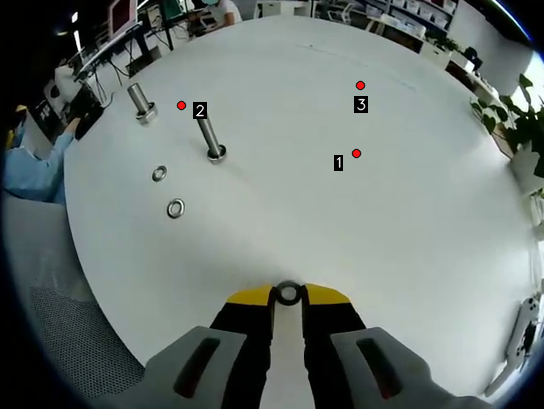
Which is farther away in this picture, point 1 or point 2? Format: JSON {"value": "point 2"}
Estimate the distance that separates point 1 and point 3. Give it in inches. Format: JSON {"value_in": 6.4}
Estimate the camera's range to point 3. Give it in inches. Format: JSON {"value_in": 9.0}
